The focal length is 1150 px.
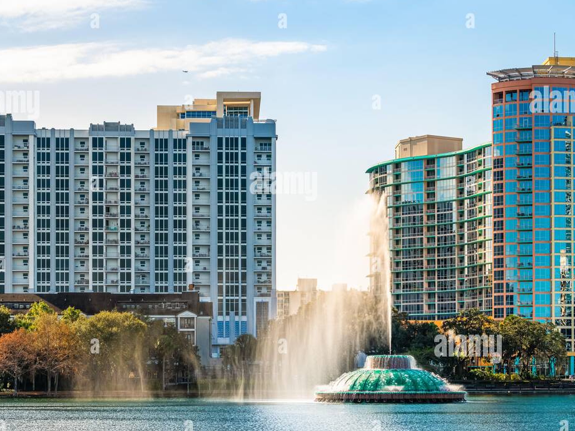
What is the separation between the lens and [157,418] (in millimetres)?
73495

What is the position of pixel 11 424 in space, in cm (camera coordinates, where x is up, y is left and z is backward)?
(-1246, 1644, -6865)

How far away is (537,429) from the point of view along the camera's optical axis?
63821mm

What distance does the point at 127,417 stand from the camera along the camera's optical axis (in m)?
75.0

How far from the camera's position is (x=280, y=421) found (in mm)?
69522

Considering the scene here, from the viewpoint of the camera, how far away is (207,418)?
7538cm

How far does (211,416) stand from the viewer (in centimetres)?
7663

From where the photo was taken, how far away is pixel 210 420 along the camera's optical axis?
2882 inches

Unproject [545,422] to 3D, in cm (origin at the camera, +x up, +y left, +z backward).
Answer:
(-1266, -1575, -7052)

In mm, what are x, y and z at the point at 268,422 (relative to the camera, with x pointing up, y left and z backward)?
(-12356, 1120, -68770)

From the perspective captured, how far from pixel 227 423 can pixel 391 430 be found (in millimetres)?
12003

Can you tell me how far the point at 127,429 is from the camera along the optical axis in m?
63.5

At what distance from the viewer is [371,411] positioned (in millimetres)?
78984

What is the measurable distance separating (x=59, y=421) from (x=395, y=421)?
797 inches
